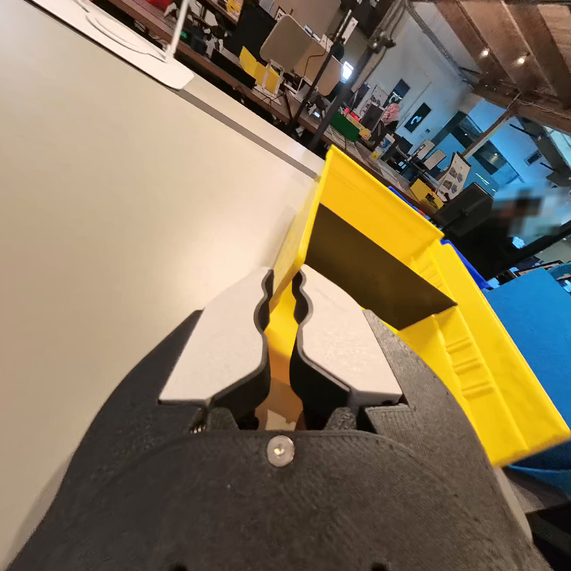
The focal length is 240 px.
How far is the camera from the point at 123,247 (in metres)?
0.182

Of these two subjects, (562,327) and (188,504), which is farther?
(562,327)

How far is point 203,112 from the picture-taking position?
41.7 centimetres

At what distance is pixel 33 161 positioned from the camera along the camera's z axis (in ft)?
0.604

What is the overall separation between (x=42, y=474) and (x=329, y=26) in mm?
7072

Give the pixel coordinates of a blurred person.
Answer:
(525, 210)

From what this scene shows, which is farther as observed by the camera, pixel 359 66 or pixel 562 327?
pixel 359 66

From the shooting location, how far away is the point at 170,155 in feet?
0.944

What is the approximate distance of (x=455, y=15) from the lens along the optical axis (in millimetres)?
4819

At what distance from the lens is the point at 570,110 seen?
4.722 metres

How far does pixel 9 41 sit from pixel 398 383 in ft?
1.536

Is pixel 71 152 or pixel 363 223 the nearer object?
pixel 71 152

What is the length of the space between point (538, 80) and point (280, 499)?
8350mm

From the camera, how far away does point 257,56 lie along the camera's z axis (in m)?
2.148

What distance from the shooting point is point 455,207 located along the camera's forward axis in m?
1.621

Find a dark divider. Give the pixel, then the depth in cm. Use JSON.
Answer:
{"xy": [371, 268], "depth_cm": 25.8}

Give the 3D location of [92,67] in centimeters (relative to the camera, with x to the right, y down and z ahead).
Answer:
(-24.9, -28.2, 31.0)

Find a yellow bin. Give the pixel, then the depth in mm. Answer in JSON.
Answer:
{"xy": [309, 228], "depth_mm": 145}

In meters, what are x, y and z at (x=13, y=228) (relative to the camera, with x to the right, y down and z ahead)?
(-0.169, -0.035, 0.149)

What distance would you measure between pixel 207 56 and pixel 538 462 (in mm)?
2059
